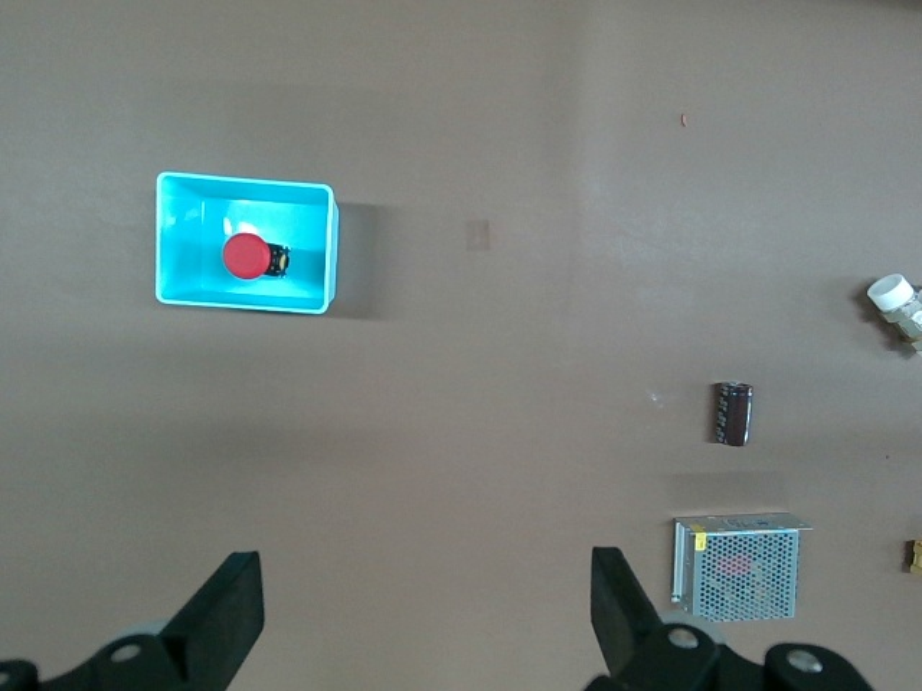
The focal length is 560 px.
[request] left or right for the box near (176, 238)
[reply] Left
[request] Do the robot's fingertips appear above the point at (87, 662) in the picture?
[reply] Yes
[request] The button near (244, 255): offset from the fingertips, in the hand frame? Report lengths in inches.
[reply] Left: 6.8 inches / up: 4.5 inches / forward: 11.9 inches
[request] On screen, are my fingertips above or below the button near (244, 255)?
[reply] Below
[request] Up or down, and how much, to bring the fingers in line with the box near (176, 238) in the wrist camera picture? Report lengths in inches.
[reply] Up: 5.2 inches
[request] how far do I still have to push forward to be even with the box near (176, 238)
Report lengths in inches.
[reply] 13.2 inches
